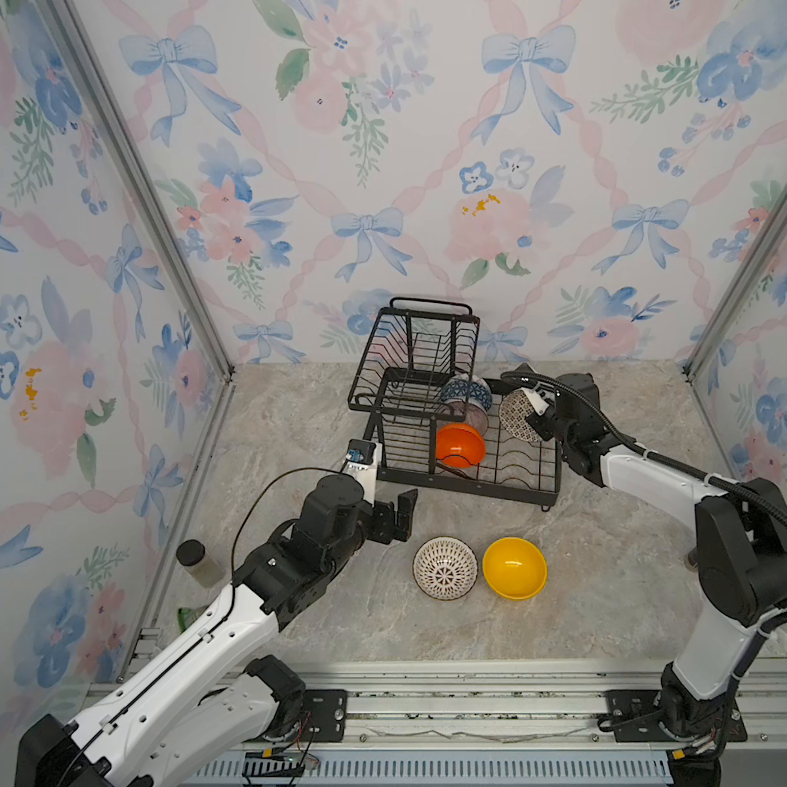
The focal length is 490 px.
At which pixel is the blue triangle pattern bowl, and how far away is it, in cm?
(469, 387), 111.2 cm
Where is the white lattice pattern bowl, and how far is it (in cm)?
(444, 565), 89.6 cm
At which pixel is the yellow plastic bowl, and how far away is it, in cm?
(515, 568), 86.9 cm
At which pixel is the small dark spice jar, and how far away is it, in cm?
(190, 552), 82.3 cm
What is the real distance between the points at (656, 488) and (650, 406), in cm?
62.1
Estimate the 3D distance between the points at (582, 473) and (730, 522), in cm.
23.5
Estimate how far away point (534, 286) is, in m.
1.09
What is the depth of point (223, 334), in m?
1.18
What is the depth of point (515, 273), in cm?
106.7
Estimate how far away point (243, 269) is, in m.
1.05
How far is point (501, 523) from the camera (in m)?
0.97
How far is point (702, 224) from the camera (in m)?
0.98
